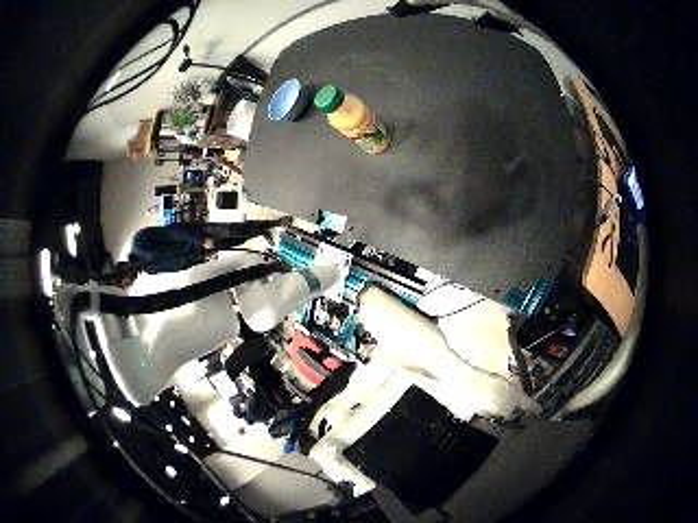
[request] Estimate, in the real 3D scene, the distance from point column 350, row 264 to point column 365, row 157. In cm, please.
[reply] 33.0
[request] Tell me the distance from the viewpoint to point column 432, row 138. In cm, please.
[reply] 28.1
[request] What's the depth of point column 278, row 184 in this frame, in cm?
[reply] 55.1
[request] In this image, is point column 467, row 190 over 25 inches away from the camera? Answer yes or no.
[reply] No
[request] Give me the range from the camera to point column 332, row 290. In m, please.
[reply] 0.610
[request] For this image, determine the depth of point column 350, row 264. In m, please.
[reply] 0.558
